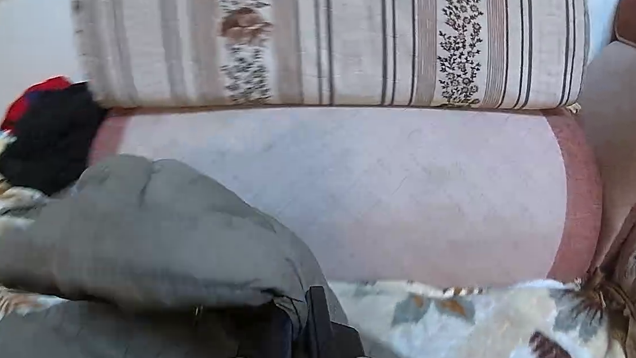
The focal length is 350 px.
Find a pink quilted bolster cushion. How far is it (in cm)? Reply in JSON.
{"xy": [437, 197], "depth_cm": 39.4}
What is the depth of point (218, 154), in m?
0.441
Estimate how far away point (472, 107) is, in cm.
41.8
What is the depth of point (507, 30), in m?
0.355
